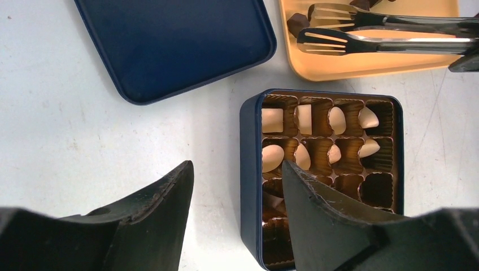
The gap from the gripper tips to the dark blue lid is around 7.0 inches.
